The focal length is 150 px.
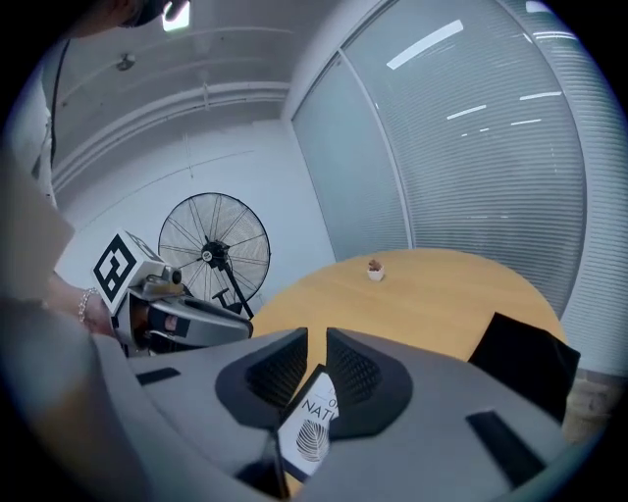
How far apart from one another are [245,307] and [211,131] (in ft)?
7.09

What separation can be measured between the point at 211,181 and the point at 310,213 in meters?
1.31

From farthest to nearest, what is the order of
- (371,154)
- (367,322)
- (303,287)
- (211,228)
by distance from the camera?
(371,154)
(211,228)
(303,287)
(367,322)

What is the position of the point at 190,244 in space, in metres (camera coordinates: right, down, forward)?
(-0.826, -0.059, 0.813)

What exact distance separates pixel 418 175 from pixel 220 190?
6.384 ft

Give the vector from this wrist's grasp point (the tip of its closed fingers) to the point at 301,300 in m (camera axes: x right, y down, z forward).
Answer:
(-0.050, 0.146, 0.503)

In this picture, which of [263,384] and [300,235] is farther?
[300,235]

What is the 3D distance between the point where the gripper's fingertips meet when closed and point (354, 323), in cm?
34.3

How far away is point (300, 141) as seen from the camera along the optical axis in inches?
64.79

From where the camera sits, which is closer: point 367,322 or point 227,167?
point 367,322

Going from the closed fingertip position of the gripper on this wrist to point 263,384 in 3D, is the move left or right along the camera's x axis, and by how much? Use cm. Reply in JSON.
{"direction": "left", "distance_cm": 1.9}

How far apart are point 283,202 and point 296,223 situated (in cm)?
31.7

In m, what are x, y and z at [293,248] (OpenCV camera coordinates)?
(-0.279, -0.065, 1.910)

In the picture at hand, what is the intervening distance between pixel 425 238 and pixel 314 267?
1.43 m

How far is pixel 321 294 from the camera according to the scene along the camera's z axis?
1.994ft

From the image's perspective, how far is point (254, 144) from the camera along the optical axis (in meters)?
1.60

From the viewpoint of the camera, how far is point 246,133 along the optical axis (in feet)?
5.06

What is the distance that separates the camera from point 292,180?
71.74 inches

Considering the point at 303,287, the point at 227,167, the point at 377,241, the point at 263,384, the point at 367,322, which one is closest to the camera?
the point at 263,384

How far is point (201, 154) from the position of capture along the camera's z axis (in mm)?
1348

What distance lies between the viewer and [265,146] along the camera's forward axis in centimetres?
165.6

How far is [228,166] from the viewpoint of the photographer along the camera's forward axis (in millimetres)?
1506

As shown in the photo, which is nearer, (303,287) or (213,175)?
(303,287)

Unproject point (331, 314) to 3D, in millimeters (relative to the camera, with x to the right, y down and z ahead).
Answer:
(52, 199, 462)

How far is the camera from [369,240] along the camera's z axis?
140.0 centimetres

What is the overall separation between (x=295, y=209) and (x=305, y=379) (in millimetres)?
1833

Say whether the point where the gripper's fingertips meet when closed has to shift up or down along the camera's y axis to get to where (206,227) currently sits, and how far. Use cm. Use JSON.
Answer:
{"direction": "up", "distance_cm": 22.3}
